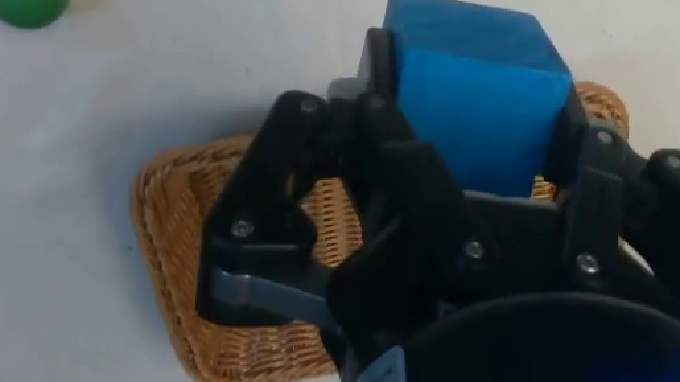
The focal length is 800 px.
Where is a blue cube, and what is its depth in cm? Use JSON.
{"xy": [486, 81], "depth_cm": 19.5}
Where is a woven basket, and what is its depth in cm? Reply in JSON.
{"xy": [177, 187], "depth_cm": 48.6}
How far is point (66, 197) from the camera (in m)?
0.516
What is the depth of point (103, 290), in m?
0.562
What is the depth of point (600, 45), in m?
0.506
